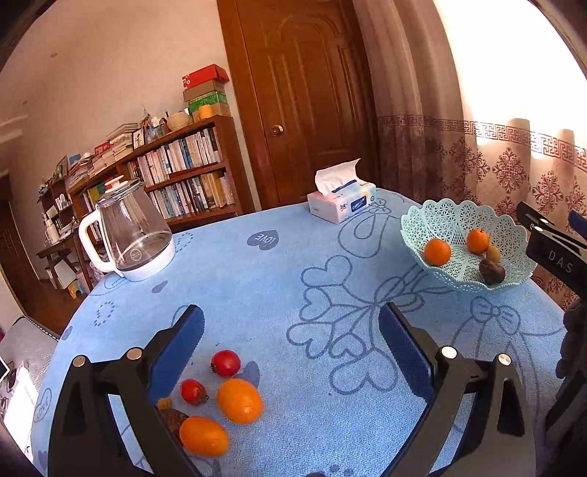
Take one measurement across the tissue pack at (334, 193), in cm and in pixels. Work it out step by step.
Physical size ≈ 13.0 cm
Edge pixels: (309, 207), (360, 179)
Apparent size = √((360 - 309)² + (207 - 179)²) = 58 px
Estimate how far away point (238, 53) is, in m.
1.01
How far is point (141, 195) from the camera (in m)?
0.38
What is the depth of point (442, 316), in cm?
20.1
